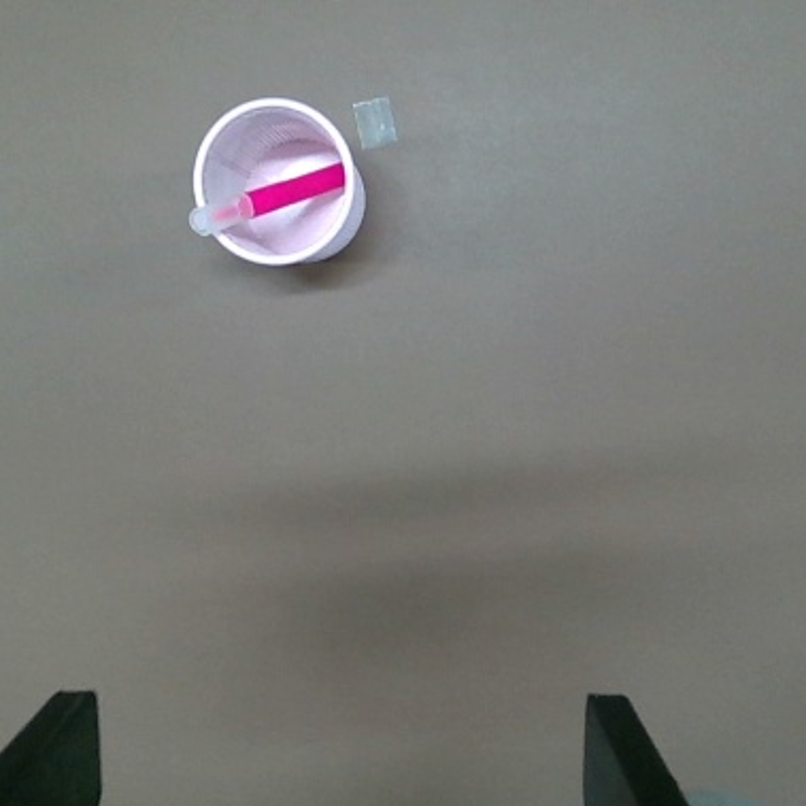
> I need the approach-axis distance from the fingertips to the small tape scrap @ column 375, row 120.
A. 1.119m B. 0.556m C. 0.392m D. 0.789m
C
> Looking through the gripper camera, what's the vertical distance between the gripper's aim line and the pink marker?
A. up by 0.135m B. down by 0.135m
A
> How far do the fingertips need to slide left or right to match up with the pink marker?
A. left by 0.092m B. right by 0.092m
A
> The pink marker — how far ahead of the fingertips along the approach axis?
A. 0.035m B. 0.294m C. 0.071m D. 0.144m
B
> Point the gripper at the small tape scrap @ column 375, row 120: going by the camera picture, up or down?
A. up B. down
A
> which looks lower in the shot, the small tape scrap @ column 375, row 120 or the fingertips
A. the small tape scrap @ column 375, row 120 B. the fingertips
B
